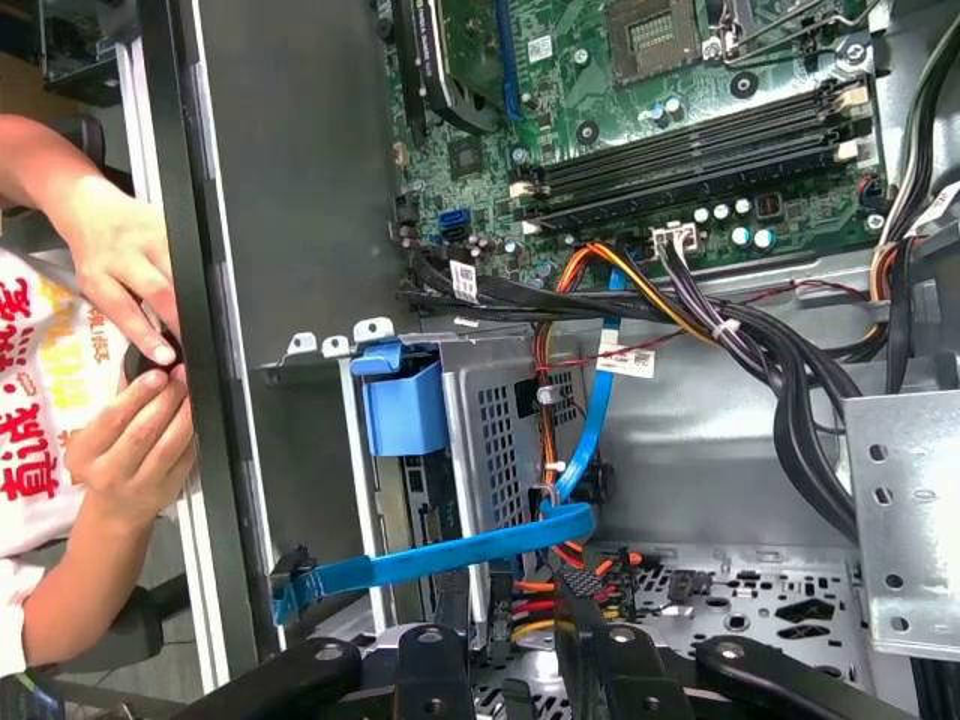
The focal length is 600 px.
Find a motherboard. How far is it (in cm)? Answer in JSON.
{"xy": [705, 126], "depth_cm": 27.1}
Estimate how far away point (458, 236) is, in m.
0.338
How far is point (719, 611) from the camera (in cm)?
25.5
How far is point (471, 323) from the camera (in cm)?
28.6
